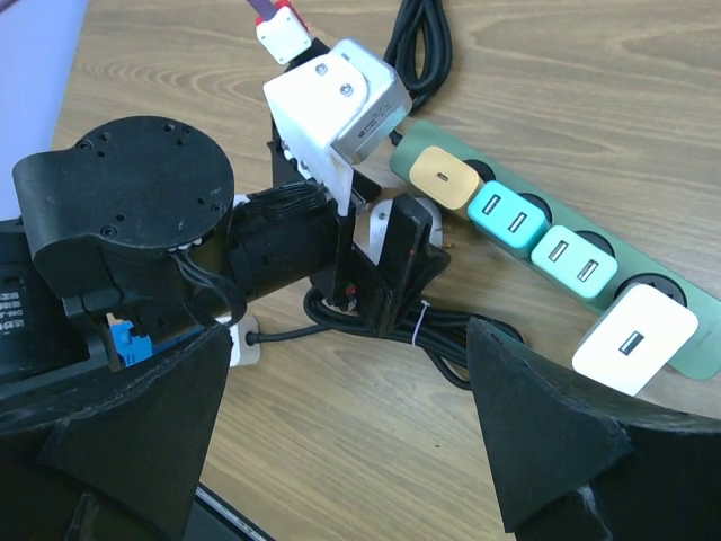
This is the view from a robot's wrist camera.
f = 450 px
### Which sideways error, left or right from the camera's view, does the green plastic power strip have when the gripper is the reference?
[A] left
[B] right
B

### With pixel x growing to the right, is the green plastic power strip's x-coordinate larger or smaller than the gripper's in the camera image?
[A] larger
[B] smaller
A

